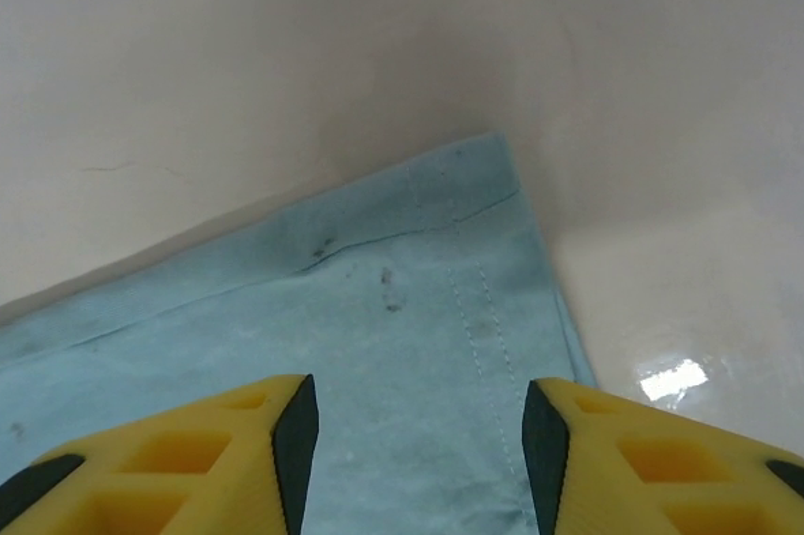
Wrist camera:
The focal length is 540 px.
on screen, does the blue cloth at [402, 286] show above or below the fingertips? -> above
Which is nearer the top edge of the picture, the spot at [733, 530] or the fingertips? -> the fingertips
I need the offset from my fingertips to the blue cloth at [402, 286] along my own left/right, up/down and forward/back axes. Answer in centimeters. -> left 0.4 centimeters / up 0.2 centimeters / forward 3.2 centimeters
